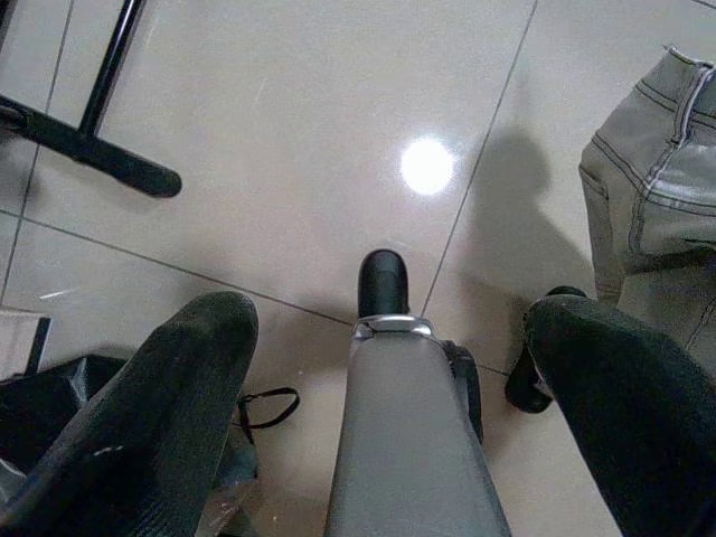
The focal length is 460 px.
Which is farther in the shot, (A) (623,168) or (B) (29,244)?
(B) (29,244)

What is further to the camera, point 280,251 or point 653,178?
point 280,251

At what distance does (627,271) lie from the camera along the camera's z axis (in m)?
0.354

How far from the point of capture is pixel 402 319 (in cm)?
34.7

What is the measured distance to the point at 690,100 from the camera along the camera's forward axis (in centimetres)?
27.0

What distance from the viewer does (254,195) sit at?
63.2 centimetres

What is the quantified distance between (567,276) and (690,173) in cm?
38.8

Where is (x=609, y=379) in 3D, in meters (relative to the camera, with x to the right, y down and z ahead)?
(0.042, 0.019, 0.076)

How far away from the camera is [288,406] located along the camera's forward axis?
668 mm

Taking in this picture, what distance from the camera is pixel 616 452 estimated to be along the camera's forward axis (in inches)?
2.91

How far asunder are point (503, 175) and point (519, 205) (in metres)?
0.048

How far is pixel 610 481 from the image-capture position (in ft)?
0.250

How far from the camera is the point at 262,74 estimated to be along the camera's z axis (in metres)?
0.607

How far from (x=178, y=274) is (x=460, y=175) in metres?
0.425

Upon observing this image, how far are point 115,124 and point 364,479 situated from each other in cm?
61.5

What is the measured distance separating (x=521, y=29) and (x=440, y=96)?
0.140m

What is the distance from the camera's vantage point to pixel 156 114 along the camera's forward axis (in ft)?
2.000

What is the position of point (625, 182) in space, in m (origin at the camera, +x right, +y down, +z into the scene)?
(0.190, -0.062, 0.319)

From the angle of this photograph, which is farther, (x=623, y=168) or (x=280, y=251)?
(x=280, y=251)

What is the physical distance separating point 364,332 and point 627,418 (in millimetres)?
287

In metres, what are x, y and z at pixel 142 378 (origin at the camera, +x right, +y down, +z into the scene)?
(-0.033, 0.016, 0.068)
